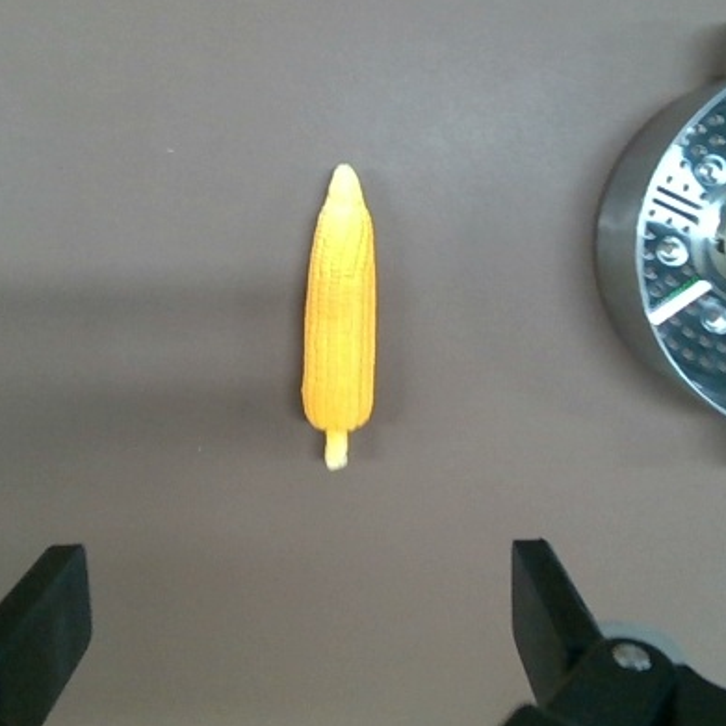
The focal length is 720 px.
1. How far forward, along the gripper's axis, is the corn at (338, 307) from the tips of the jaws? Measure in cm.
30.6
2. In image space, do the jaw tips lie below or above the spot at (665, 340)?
below
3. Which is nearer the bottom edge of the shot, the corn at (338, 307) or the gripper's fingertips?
the gripper's fingertips
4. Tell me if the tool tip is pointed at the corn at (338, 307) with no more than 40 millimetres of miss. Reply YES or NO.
YES
